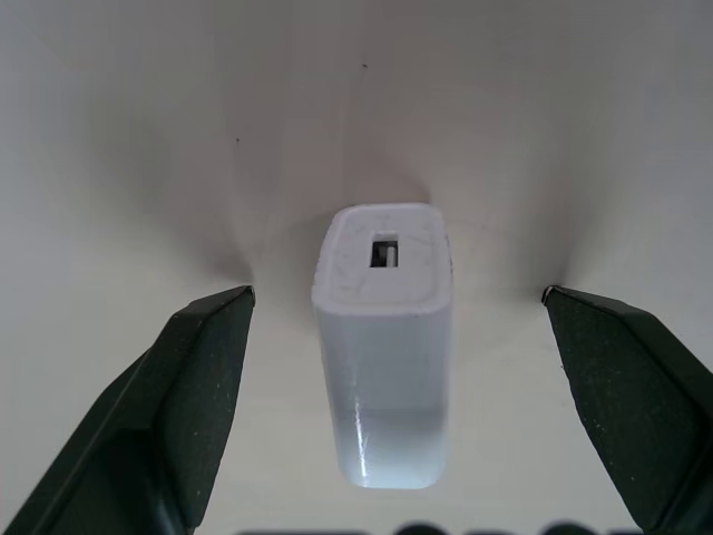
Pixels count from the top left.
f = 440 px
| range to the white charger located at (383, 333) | 2.9 in. |
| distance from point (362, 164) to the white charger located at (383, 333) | 1.5 in. |
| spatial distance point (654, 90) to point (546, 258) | 1.5 in. |
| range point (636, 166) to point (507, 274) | 1.4 in. |
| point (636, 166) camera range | 3.5 in. |
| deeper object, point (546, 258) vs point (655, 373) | Point (546, 258). |
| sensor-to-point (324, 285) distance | 3.1 in. |
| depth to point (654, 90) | 3.2 in. |
